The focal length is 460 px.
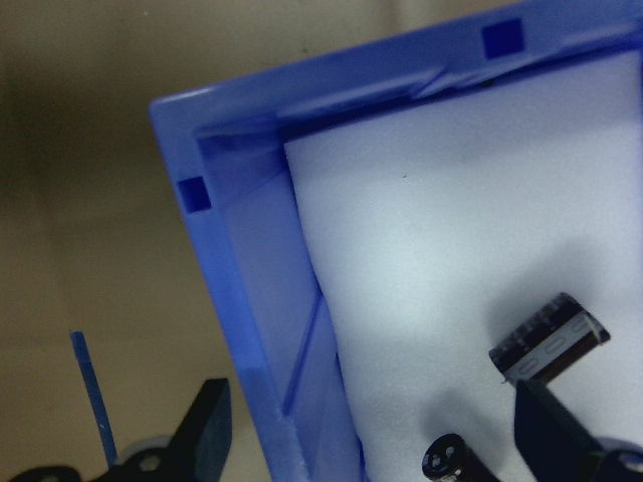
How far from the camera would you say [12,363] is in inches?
10.37

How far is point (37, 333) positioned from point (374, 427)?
193mm

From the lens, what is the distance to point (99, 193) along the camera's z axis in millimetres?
232

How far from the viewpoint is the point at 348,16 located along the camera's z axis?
203 mm

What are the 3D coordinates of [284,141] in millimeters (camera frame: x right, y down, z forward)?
(-19, -47, 218)

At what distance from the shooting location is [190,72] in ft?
0.706

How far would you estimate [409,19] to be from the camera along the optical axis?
19.9cm

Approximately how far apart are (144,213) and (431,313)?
0.153 meters

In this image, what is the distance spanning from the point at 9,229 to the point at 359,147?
186 mm

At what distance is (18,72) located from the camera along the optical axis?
0.221 metres

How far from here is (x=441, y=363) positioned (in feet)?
0.795

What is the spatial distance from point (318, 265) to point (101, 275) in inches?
4.53

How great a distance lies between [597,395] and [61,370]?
29.0cm

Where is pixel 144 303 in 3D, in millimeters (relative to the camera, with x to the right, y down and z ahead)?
(-96, 33, 246)

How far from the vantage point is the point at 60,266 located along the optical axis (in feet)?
0.804

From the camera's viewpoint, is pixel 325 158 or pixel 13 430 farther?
pixel 13 430

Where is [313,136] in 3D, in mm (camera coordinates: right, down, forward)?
(-5, -49, 216)

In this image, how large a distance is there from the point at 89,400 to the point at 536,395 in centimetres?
24.0

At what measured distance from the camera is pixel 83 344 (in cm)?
25.6

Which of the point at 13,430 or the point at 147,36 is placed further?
the point at 13,430
